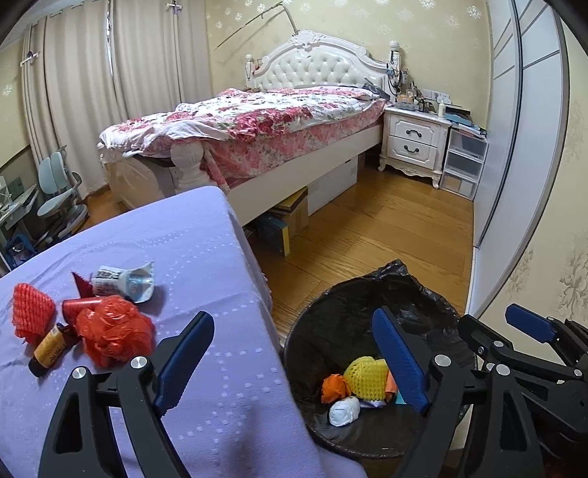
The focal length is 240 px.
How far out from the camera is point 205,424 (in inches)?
4.07

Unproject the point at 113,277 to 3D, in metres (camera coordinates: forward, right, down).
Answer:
(0.176, -0.171, 0.034)

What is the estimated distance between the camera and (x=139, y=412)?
1.70 inches

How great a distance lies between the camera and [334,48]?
5.687ft

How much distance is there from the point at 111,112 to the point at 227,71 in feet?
5.557

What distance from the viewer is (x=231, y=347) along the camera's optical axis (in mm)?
148

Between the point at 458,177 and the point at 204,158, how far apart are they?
1767mm

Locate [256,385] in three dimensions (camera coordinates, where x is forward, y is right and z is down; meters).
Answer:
(0.126, -0.023, 0.090)

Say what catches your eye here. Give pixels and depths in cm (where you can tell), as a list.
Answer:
- red tube (78, 307)
- red foam net (32, 314)
- desk chair (56, 192)
- white nightstand (415, 141): 152.0 cm
- bed (250, 125): 69.8 cm
- black bag (366, 300): 35.6 cm

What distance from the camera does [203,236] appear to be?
0.253m

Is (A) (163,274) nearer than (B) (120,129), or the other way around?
(A) (163,274)

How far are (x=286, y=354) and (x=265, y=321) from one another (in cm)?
12.5

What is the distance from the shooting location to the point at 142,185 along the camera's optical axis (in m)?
0.984

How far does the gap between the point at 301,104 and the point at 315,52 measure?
5.122 feet

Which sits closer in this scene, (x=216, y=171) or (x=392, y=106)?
(x=216, y=171)

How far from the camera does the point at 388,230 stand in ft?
3.981

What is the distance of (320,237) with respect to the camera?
1.192m

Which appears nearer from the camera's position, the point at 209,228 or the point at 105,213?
the point at 209,228
